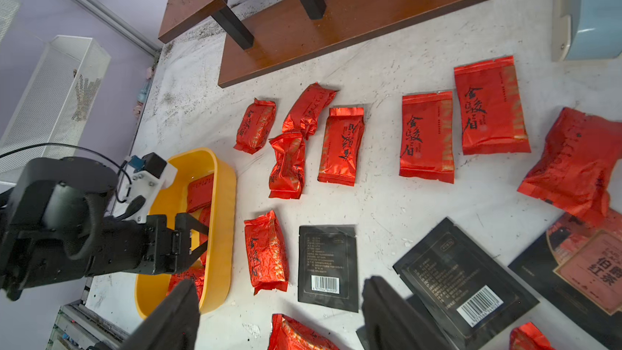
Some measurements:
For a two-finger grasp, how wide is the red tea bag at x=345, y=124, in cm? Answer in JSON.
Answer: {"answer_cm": 5.2}
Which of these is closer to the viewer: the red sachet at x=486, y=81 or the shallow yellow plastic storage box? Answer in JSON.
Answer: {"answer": "red sachet"}
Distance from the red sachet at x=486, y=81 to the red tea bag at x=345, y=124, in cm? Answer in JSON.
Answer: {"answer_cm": 16.2}
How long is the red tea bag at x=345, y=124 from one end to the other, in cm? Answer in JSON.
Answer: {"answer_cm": 10.3}
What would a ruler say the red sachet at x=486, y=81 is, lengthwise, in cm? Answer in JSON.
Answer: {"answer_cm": 10.4}
